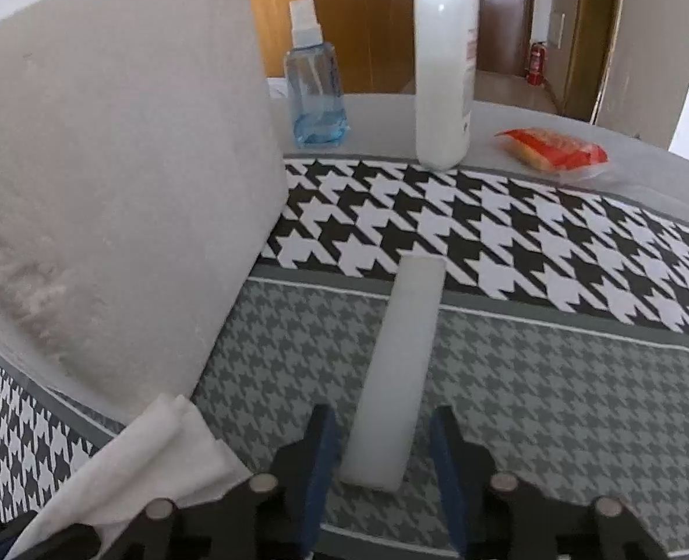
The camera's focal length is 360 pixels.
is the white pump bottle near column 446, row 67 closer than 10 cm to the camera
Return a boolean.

False

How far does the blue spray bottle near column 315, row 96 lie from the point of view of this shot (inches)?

10.1

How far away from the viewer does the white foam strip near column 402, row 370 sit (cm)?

13.0

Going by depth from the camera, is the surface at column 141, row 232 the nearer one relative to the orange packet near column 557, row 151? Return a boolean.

True

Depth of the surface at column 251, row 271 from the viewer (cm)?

19.1

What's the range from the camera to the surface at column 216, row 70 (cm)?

12.4

